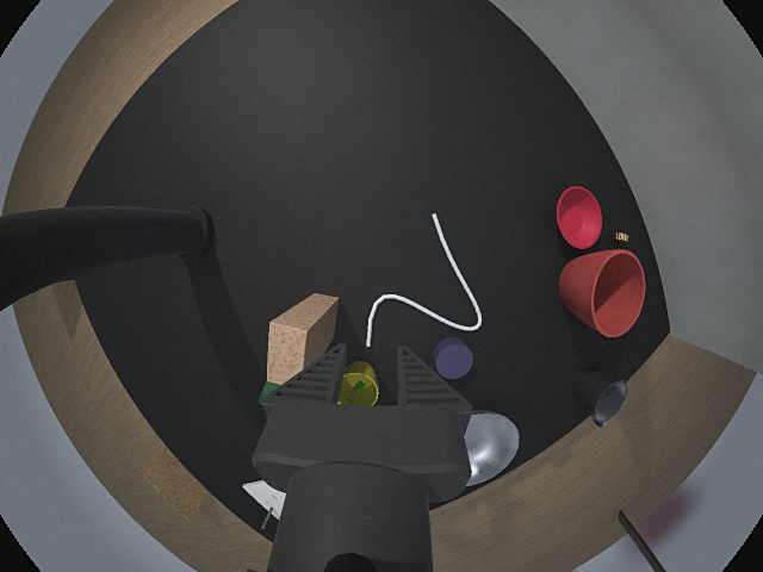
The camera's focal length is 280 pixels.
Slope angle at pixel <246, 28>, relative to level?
0°
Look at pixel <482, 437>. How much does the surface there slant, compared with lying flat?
3°
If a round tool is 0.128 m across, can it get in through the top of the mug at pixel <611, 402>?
No
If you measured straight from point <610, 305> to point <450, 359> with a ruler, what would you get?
0.283 m
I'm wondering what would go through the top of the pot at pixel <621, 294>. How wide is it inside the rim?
0.112 m
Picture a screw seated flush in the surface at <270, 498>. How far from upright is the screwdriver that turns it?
1°
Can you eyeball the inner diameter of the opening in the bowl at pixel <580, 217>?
0.089 m
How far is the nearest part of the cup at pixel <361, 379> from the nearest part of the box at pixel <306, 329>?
0.039 m
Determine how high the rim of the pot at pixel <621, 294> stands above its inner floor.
0.099 m
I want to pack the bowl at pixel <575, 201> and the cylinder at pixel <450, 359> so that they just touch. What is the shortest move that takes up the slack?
0.216 m
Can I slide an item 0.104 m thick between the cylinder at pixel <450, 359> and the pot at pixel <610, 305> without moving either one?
Yes
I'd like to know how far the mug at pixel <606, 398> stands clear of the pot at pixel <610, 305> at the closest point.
0.099 m
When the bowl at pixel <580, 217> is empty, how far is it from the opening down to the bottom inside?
0.024 m
